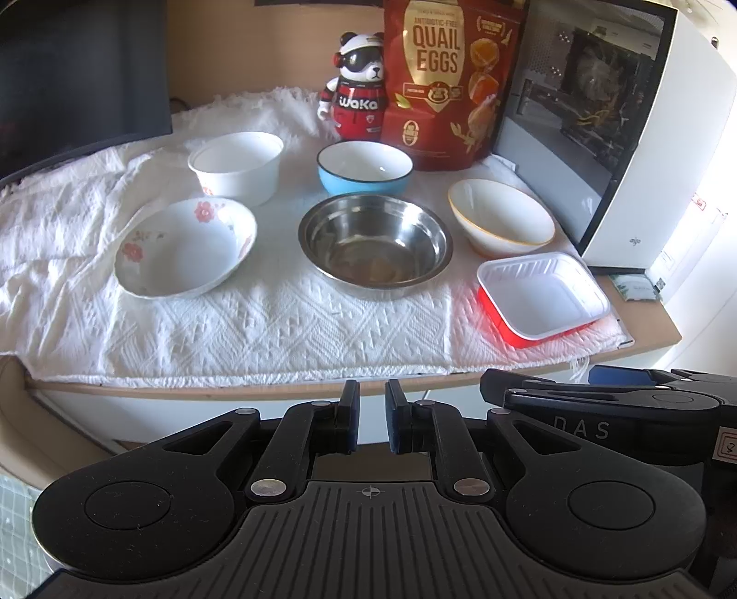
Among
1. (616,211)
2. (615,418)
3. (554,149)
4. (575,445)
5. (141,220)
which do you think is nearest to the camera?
(575,445)

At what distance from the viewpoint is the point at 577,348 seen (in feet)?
1.173

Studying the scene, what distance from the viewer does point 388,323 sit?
0.362 meters

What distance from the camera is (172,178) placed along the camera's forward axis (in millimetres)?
490

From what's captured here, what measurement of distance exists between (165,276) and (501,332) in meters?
0.397

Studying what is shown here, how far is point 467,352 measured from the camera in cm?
34.7

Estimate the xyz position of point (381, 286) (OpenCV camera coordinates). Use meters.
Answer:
(0.011, -0.017, 0.329)

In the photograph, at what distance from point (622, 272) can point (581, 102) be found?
0.287 meters

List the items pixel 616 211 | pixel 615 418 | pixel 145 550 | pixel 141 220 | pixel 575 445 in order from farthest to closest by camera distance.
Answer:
pixel 141 220, pixel 616 211, pixel 615 418, pixel 575 445, pixel 145 550

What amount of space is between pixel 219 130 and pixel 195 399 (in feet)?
1.686

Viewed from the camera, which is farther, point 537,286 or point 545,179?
point 545,179

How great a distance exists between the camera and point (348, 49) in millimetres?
445

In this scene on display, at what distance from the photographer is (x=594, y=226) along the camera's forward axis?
396 mm

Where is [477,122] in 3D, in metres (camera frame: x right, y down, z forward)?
(0.203, -0.342, 0.563)

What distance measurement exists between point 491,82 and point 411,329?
0.509 meters

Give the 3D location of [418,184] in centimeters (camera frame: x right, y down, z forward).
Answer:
(8.6, -20.6, 56.9)

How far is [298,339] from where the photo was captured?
13.24 inches

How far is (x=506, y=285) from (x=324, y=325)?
0.768 feet

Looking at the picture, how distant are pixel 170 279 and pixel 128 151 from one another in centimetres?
31.9

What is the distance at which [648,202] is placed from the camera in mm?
357

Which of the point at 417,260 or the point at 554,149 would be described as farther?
the point at 554,149

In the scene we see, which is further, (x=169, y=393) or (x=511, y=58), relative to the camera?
(x=511, y=58)

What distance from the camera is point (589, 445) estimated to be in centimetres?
6.7
